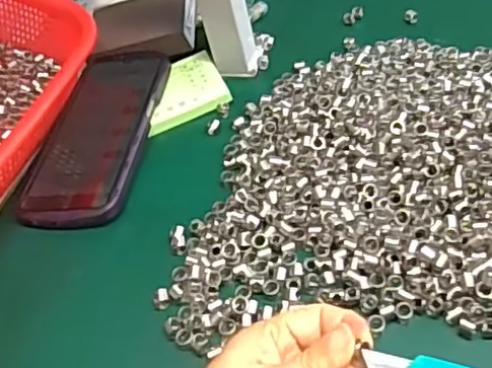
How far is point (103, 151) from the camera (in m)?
0.475
